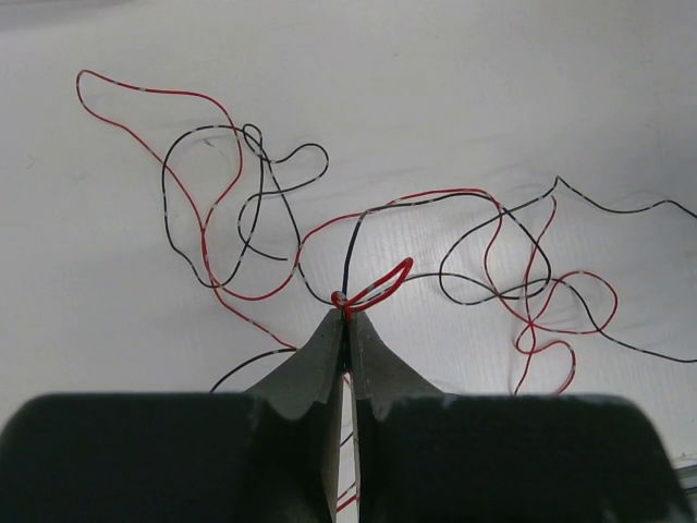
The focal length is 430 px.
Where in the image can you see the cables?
[392, 272]

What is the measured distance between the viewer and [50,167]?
0.27 m

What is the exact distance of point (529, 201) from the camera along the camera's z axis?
0.924ft

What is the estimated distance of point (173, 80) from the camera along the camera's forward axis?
0.898 feet

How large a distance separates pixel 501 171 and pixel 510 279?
7.1 centimetres

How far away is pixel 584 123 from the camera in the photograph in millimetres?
283

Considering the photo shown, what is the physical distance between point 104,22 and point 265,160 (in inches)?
5.39

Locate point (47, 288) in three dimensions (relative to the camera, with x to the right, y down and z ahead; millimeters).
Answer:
(-195, 13, 272)

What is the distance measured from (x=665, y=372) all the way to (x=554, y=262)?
0.11m

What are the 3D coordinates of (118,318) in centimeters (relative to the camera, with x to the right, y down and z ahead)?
(-15.0, 3.2, 27.3)

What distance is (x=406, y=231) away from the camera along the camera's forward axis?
0.914 feet

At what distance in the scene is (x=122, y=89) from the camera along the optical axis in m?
0.27

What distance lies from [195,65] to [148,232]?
112 mm

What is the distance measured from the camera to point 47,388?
10.71 inches

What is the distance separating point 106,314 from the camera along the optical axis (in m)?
0.27
